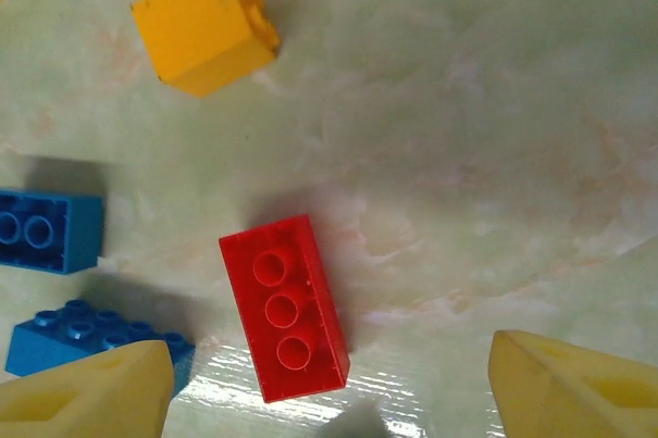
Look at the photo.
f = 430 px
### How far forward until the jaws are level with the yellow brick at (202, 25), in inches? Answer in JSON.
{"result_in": 3.5}

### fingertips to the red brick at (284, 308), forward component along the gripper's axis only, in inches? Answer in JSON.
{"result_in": 2.3}

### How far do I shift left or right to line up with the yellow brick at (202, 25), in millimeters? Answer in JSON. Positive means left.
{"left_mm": 44}

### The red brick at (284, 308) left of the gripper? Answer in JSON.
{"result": true}

